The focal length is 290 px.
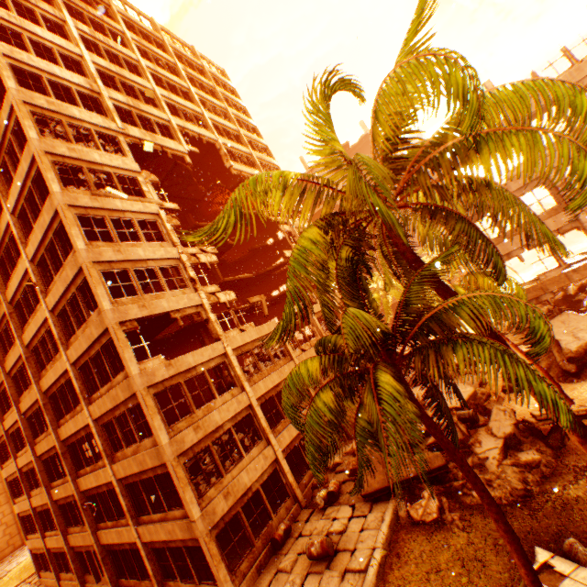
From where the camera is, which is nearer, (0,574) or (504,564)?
(504,564)

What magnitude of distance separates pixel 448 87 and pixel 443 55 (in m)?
0.35

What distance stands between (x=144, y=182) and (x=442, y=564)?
2177cm

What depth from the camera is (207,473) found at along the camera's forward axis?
1619 centimetres

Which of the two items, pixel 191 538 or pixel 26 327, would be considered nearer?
pixel 191 538

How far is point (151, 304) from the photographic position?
1405 centimetres

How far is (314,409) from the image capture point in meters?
4.96

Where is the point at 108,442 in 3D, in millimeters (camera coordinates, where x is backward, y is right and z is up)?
(-14195, -8939, -7209)

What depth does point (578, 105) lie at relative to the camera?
457 centimetres

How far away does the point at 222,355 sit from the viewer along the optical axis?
15.9 m

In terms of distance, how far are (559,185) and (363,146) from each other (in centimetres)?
3783

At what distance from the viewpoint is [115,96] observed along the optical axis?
19.2 metres

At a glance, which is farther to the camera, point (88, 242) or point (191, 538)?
point (88, 242)

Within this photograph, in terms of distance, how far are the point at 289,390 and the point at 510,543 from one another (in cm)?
422

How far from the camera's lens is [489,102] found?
5.20 meters

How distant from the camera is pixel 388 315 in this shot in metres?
29.2

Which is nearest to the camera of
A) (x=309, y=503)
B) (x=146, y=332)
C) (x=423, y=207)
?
(x=423, y=207)

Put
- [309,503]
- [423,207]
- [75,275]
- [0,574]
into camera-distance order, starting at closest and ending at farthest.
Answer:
1. [423,207]
2. [75,275]
3. [309,503]
4. [0,574]

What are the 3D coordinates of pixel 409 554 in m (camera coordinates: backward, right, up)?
(-9.51, 3.76, -8.45)

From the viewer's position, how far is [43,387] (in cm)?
1719

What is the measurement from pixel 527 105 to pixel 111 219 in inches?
704

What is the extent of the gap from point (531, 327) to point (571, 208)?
2.33 meters

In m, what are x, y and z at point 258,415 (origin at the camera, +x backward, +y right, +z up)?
(-15.48, -1.86, -6.41)
